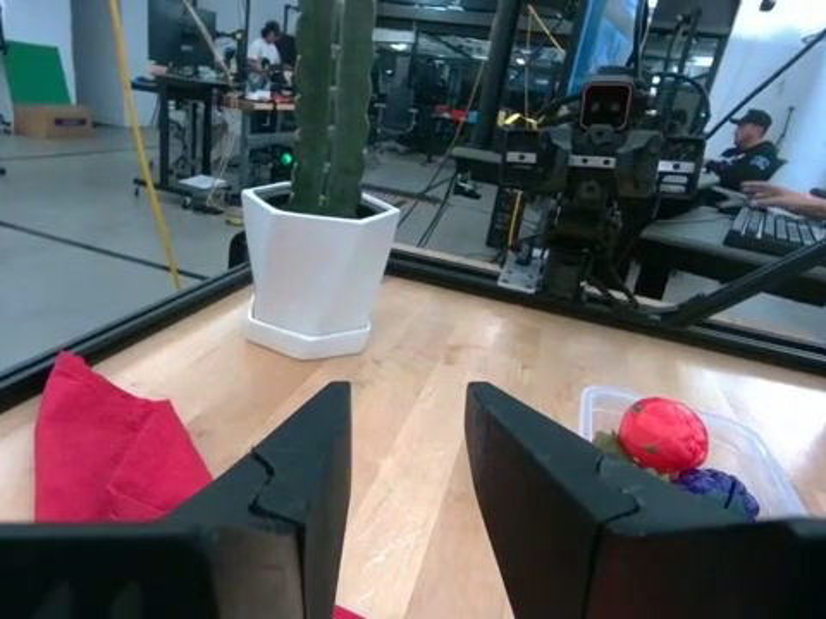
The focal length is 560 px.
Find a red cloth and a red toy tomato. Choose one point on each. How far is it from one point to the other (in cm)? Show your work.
Red cloth: pixel (123, 470), depth ≈ 31.8 cm
Red toy tomato: pixel (661, 430), depth ≈ 36.3 cm
Difference across the image ≈ 33.4 cm
Depth difference = 36.3 − 31.8 = 4.5 cm
Total distance = √(difference across the image² + depth difference²) = √(33.4² + 4.5²) = 33.7 cm
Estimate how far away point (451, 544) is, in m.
0.319
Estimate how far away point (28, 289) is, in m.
2.720
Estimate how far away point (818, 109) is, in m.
3.201
